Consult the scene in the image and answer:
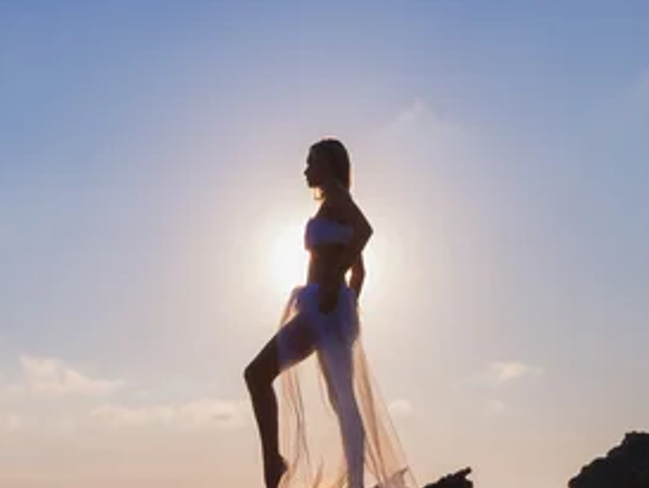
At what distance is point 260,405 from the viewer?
712cm

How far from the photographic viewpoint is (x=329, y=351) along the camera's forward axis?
729cm

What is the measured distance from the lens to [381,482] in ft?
23.4

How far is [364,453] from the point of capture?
7.12 m

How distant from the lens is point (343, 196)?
7.53m

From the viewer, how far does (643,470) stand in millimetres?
12100

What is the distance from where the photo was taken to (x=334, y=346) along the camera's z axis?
730cm
